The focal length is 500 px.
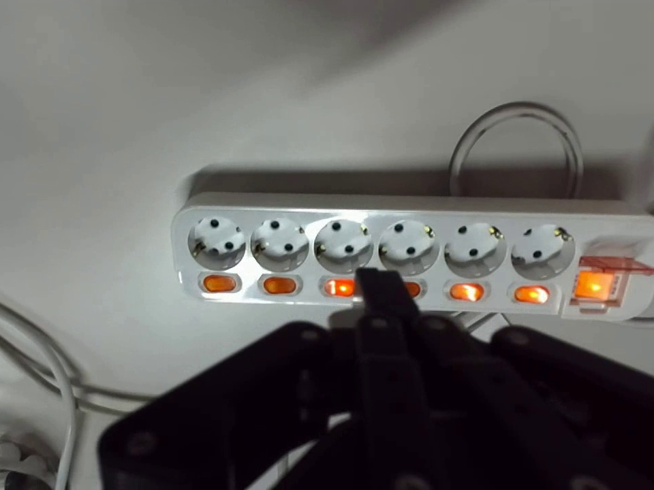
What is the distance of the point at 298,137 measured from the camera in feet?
1.131

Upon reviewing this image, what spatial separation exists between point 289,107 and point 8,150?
19.9cm

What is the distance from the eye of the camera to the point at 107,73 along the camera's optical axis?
0.321m

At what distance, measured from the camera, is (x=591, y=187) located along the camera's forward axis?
37.1 cm

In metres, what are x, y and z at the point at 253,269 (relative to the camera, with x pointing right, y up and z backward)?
(-0.050, -0.017, -0.336)

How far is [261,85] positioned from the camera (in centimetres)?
33.0

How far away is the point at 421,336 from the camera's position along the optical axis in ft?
0.413

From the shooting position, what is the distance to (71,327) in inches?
15.34

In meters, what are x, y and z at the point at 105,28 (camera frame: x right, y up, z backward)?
(-0.141, 0.138, -0.310)

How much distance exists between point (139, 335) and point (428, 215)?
24.7 cm

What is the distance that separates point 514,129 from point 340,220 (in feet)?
0.442

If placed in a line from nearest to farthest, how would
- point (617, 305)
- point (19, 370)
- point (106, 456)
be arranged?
point (106, 456) < point (617, 305) < point (19, 370)

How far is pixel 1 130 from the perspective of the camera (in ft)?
1.079

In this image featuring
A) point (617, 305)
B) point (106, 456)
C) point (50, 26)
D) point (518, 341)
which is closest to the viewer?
point (106, 456)

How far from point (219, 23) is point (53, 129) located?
0.136m

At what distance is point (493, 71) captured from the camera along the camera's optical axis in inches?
13.22

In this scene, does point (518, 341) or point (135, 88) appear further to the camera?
point (135, 88)

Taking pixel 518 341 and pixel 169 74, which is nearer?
pixel 518 341

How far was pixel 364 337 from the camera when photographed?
0.123m

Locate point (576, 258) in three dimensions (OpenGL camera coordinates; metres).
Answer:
(0.158, -0.008, -0.330)

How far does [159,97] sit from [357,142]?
138mm

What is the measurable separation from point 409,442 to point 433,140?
29.7 cm

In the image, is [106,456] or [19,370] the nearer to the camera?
[106,456]
